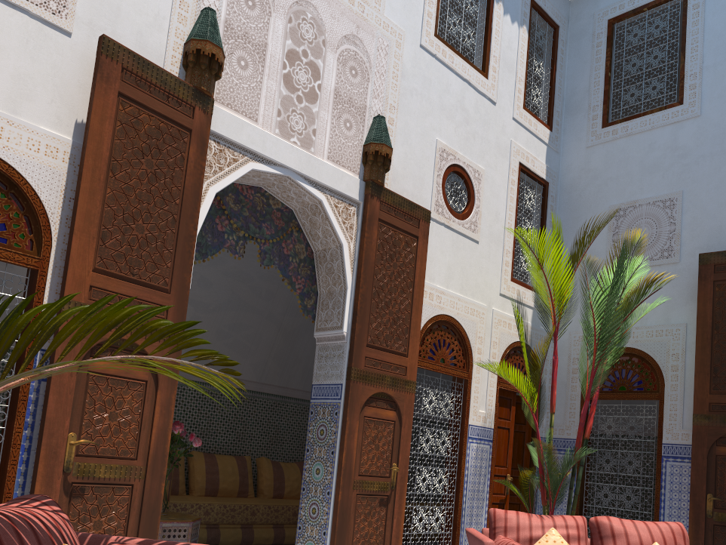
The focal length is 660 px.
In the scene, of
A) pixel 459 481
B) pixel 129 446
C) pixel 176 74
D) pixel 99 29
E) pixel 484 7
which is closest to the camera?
pixel 129 446

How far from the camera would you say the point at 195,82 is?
3296mm

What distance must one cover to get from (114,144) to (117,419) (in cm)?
116

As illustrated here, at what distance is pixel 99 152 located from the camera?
2861mm

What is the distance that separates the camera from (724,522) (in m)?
4.10

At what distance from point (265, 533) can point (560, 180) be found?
3.89 metres

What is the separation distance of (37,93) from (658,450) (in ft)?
14.3

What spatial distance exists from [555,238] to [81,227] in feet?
9.03

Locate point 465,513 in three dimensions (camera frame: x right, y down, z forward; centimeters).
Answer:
(72, 168, 445)

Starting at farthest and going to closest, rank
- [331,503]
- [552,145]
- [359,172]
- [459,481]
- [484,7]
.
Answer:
[552,145] → [484,7] → [459,481] → [359,172] → [331,503]

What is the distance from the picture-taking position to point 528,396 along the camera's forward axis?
3992mm

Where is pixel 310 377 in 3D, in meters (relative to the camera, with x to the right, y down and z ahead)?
(-0.53, 1.06, 6.61)

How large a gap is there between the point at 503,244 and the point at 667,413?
1.72m

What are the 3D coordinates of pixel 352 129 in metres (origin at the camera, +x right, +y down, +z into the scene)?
(-0.06, -0.83, 4.12)

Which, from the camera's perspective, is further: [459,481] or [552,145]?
[552,145]

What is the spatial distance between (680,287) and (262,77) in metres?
3.28

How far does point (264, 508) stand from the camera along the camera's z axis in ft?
17.0

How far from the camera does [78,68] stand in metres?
2.98

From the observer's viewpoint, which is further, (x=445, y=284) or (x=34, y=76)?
(x=445, y=284)

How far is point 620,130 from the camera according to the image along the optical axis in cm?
560

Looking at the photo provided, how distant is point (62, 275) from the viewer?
9.08 ft

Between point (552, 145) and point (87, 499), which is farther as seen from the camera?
point (552, 145)

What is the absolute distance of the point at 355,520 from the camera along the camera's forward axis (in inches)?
143
